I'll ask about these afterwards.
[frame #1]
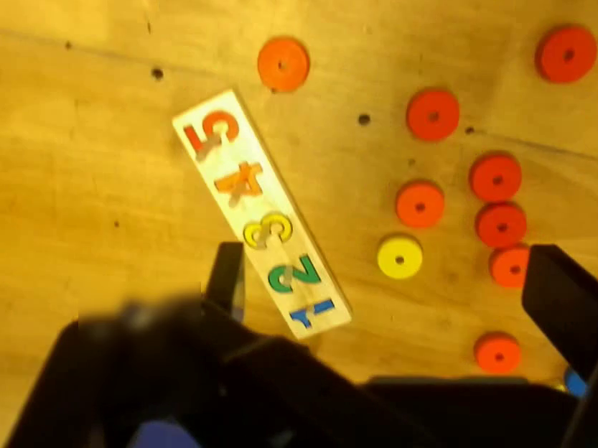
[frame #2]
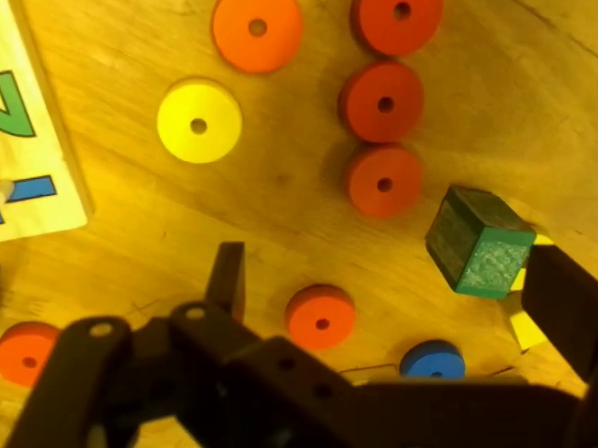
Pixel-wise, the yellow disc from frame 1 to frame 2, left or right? left
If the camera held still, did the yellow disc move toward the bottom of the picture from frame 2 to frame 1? yes
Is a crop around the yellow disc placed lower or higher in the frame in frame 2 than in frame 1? higher
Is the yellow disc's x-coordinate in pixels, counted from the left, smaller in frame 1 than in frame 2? no
